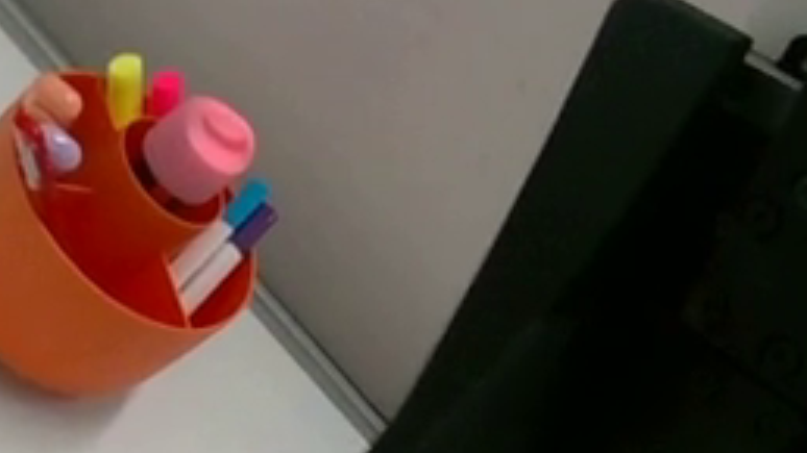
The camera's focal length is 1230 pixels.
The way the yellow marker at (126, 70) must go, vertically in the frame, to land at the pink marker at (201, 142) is down.
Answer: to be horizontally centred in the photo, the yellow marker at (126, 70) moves right.
